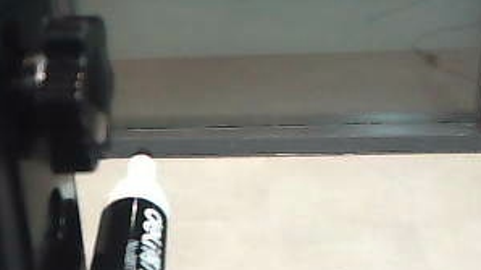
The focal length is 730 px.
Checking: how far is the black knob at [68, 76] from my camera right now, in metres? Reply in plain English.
Looking through the camera, the black knob at [68, 76] is about 0.097 metres away.
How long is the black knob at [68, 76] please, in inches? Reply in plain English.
The longest measurement of the black knob at [68, 76] is around 0.9 inches.
